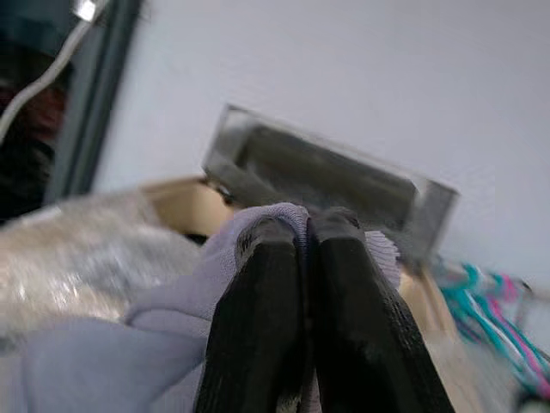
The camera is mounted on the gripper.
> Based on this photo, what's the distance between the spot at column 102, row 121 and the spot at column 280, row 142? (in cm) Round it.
~46 centimetres.
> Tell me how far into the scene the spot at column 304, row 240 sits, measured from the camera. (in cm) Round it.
~9 centimetres.
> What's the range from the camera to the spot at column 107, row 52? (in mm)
~704 millimetres.
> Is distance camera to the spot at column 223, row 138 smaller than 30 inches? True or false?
True.
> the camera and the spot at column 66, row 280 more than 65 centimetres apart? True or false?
False.
